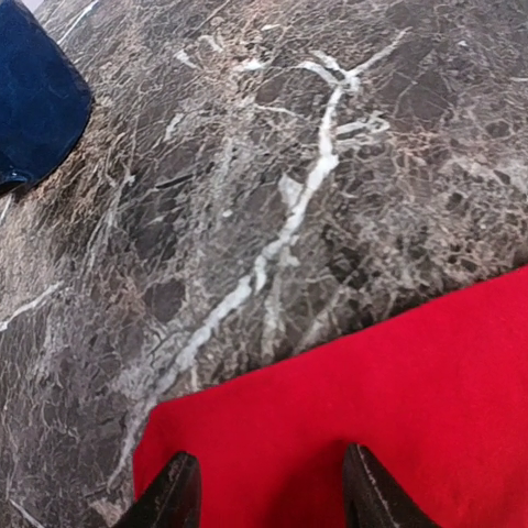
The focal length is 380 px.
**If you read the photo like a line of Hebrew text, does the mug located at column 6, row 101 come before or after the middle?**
After.

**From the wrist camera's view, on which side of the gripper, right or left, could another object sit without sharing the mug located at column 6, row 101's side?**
Right.

